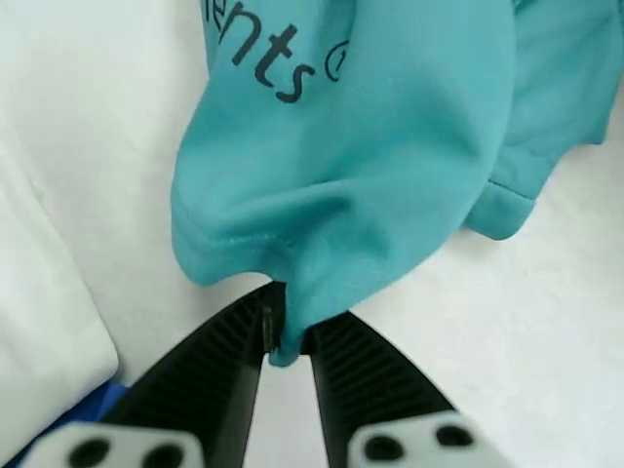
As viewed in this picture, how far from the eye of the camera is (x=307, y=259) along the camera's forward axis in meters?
0.124

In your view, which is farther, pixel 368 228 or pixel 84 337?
pixel 84 337

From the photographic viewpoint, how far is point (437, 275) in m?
0.171

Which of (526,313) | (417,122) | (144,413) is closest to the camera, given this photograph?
(144,413)

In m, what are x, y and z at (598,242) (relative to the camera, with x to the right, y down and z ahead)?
(0.107, 0.005, 0.161)

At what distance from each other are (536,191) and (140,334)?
16.7cm

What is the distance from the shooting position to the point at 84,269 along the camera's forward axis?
0.641ft

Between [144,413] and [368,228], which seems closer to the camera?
[144,413]

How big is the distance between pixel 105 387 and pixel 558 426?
179 mm

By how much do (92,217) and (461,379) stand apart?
16.7 cm

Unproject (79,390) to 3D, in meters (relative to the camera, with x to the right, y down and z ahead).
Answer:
(-0.089, 0.065, 0.179)

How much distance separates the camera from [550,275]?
16.5 centimetres

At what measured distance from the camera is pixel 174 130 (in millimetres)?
180

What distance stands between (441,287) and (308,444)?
0.088m

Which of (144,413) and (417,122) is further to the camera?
(417,122)

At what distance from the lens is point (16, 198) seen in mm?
196

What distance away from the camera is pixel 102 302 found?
0.645 ft

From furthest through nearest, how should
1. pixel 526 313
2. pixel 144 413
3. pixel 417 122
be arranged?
pixel 526 313
pixel 417 122
pixel 144 413

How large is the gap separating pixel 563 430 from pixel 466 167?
12.6cm

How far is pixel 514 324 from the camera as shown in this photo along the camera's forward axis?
169mm

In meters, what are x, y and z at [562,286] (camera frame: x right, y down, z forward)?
(0.096, 0.021, 0.165)

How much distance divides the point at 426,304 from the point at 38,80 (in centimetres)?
18.4

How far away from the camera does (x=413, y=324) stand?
175mm
